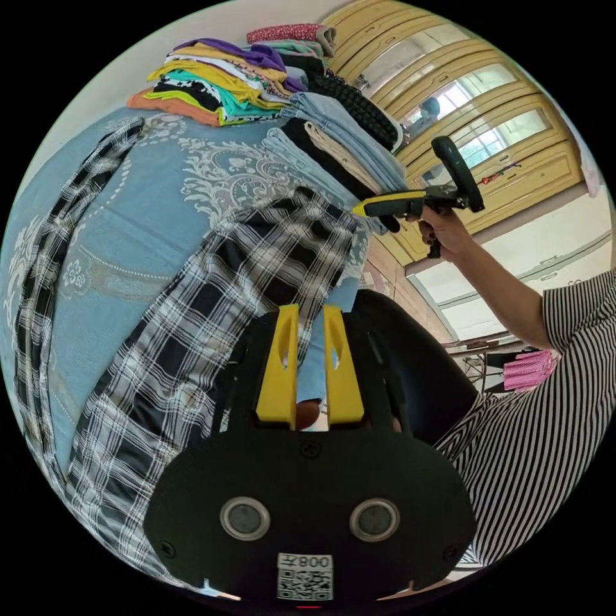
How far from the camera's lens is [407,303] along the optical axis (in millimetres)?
1676

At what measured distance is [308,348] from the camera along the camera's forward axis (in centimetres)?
27.5

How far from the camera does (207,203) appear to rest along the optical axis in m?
0.247

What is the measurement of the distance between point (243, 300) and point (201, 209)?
0.181 metres

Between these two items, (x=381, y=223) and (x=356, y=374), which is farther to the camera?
(x=381, y=223)

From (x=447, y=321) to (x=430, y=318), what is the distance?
46.0 centimetres

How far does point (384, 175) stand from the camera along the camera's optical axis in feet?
1.071

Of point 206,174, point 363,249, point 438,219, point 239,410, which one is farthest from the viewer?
point 363,249

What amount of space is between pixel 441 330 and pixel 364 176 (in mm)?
2463

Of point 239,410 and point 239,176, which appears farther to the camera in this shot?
point 239,176

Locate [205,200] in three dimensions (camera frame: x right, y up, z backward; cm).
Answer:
(-18.1, 19.6, -24.6)

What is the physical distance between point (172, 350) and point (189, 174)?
32.1 cm

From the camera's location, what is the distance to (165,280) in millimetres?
196

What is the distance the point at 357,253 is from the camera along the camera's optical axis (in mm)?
394

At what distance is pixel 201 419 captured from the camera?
0.171 metres

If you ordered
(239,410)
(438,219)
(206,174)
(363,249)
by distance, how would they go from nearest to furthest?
(239,410)
(438,219)
(206,174)
(363,249)

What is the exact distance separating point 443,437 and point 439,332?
2.298 m

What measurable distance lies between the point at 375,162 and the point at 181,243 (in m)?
0.424

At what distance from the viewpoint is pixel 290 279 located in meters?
0.278

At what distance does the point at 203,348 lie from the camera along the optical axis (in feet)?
0.643

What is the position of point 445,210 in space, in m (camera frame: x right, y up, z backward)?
(0.197, 0.148, -0.191)

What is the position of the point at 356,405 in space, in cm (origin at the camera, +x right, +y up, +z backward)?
(1.9, -3.6, -6.5)

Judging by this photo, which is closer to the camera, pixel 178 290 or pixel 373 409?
pixel 373 409
